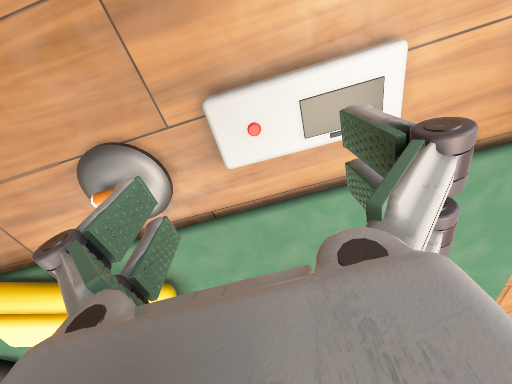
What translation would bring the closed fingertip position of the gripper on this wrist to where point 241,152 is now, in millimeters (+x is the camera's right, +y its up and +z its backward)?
(-13, 43, -139)

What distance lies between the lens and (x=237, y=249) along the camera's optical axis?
36.0cm

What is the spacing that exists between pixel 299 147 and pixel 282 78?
0.08 metres

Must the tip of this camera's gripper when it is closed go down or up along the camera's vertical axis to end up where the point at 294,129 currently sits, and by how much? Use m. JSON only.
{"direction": "up", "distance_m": 0.068}

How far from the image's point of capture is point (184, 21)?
0.21 metres

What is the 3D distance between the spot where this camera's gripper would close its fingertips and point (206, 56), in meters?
0.18

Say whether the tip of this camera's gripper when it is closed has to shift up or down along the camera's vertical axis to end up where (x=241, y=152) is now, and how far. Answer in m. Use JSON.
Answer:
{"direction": "up", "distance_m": 0.043}

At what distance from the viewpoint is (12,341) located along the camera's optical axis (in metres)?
0.36

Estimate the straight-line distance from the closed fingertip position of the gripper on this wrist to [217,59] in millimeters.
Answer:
176

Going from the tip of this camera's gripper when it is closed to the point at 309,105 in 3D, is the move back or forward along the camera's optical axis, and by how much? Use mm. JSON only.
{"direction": "forward", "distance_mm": 109}

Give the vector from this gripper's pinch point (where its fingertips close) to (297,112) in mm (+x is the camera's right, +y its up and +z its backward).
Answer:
(51, 84, -115)

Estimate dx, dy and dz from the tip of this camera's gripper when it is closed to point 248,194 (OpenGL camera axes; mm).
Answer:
(-7, -9, -203)

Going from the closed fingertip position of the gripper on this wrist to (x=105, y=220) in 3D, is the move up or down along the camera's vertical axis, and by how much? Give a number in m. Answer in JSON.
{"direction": "down", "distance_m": 0.017}

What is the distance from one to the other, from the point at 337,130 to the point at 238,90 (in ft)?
0.40

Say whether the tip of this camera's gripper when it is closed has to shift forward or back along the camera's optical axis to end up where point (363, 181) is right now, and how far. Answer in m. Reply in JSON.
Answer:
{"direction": "back", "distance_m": 0.022}

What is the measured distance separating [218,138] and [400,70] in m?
0.21

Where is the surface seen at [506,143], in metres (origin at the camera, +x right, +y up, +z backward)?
(0.330, 0.064, -0.287)

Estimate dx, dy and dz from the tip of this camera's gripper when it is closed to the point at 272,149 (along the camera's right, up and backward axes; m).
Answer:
(0.025, 0.047, -0.138)

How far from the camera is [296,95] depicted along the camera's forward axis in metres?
0.23

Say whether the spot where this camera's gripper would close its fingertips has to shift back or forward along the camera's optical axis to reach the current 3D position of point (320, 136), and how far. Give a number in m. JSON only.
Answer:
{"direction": "forward", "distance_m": 0.131}
